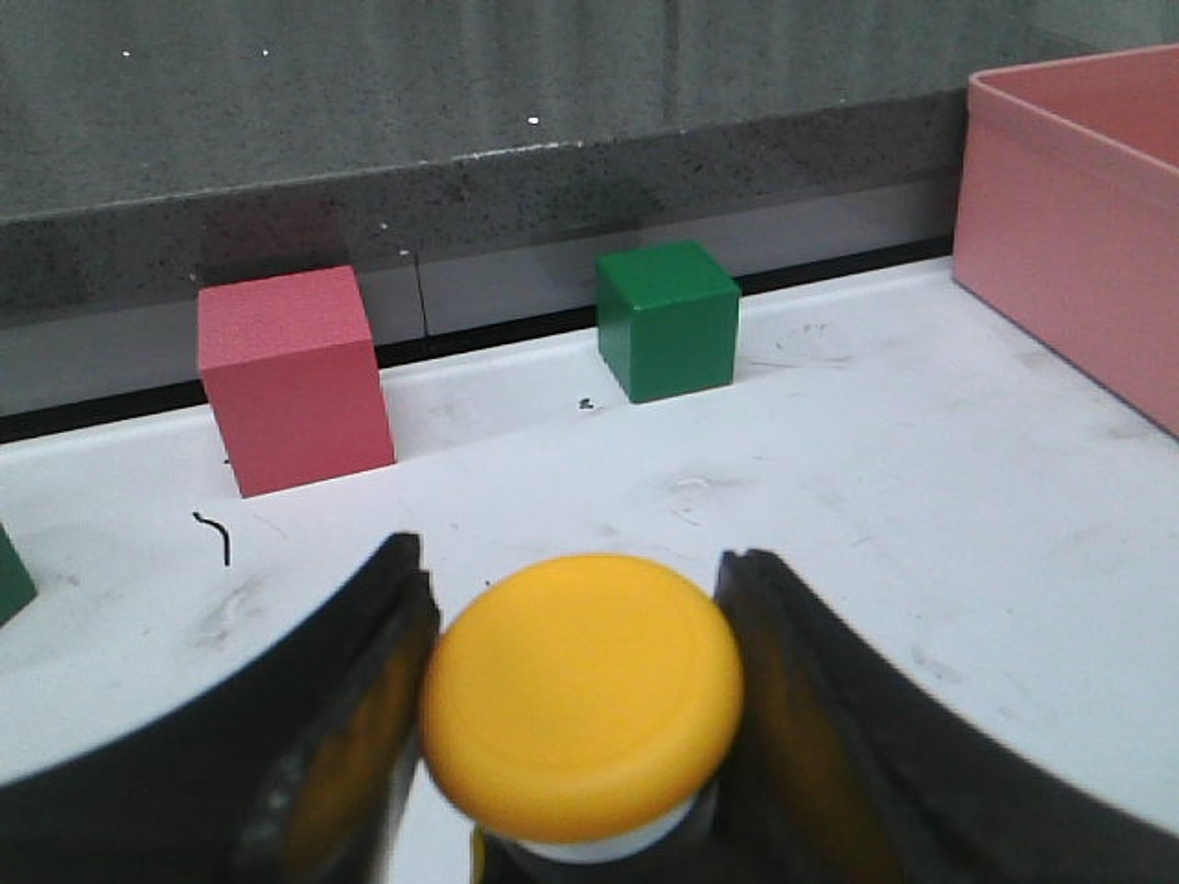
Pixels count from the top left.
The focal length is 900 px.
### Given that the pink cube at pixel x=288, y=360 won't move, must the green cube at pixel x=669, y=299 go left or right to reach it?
left

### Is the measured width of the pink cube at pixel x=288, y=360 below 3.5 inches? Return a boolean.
true

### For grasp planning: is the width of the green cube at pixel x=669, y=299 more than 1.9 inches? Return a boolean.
true

